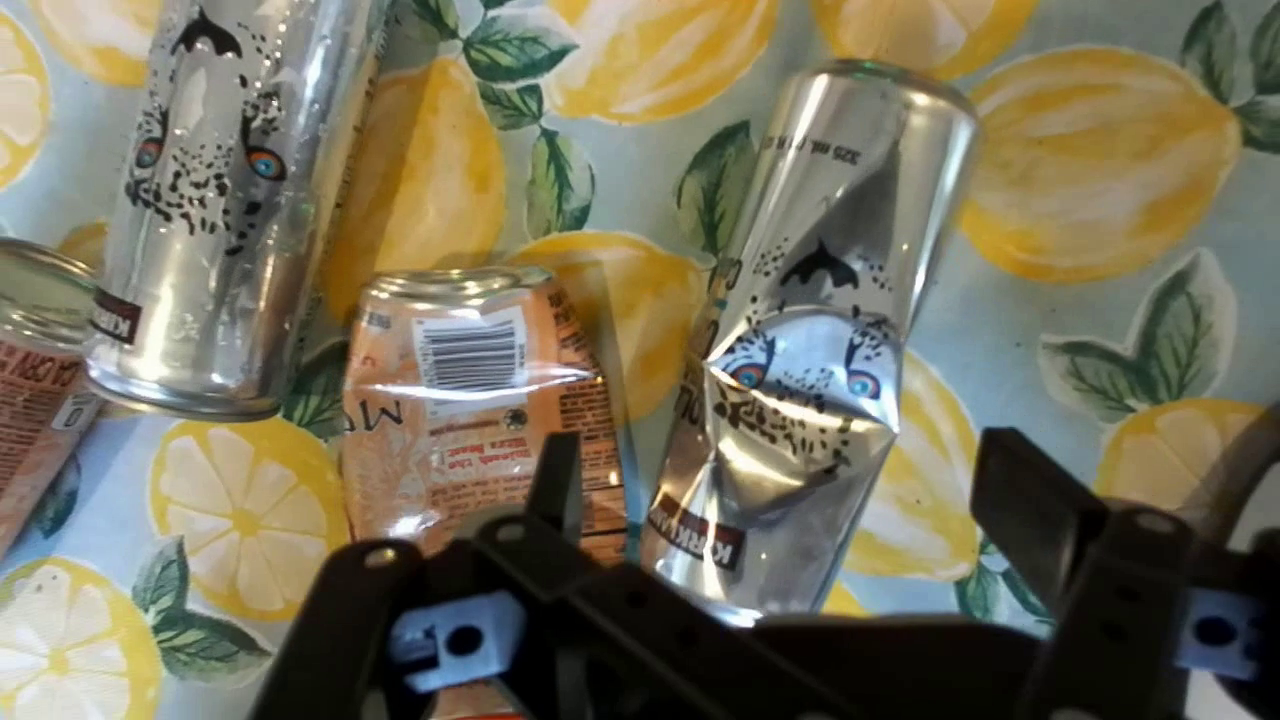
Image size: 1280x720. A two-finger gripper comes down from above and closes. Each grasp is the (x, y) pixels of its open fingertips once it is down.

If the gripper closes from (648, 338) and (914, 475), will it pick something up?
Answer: Yes

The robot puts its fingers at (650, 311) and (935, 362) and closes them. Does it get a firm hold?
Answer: Yes

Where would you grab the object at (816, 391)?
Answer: [[661, 304], [929, 371]]

